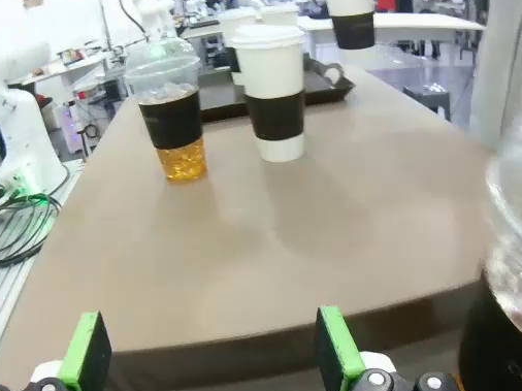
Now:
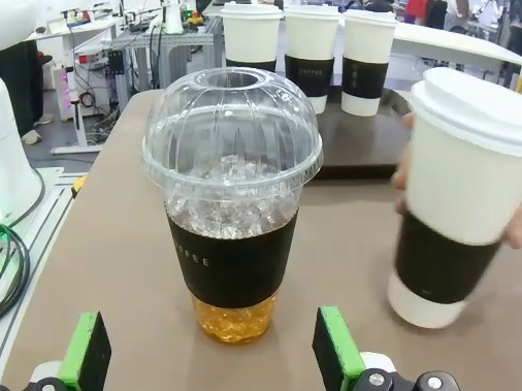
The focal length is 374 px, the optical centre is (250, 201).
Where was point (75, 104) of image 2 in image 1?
[81, 134]
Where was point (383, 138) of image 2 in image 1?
hidden
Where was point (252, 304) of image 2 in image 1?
[188, 143]
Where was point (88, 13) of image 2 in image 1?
[80, 52]
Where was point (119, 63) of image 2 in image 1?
[115, 92]
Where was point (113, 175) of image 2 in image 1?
[118, 135]
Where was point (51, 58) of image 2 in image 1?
[51, 99]
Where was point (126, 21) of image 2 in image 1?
[115, 54]
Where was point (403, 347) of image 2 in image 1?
[284, 171]
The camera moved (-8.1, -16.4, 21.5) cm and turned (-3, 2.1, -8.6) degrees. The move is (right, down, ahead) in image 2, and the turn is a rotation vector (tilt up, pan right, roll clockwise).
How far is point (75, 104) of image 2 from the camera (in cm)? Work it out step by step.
Same point in image 1: (81, 134)
Lens distortion: too large to triangulate
Depth ≈ 216.3 cm
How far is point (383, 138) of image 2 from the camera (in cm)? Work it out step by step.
Same point in image 1: hidden, so can't triangulate
Depth ≈ 52.6 cm
